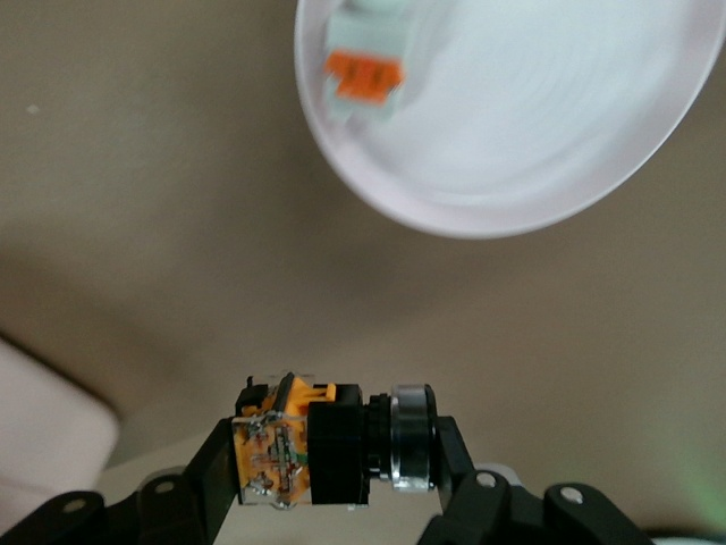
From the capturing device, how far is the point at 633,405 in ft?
1.199

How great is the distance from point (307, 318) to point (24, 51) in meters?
0.230

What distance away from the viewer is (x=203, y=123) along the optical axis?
0.811 ft

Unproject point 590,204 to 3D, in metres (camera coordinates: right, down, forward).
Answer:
(0.132, -0.041, 0.256)

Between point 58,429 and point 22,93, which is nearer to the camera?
point 22,93

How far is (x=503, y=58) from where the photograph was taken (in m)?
0.212

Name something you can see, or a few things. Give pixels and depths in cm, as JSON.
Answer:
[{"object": "switch", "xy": [330, 444], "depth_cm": 13.5}, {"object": "pink plate", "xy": [533, 126], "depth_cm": 23.0}]

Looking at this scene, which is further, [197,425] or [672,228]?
[197,425]

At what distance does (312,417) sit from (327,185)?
0.526 ft

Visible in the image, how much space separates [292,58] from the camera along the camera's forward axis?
0.222 metres

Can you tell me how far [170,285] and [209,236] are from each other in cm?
6.2

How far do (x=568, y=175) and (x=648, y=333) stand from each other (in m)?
0.153

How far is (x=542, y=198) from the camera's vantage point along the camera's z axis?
24.8 cm

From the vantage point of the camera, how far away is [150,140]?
25.7cm

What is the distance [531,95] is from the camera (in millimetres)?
221

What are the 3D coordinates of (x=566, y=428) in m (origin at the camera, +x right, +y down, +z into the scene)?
(0.182, 0.139, 0.394)

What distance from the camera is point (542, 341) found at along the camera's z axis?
0.328m

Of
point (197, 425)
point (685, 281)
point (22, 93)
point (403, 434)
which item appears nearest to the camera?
point (403, 434)
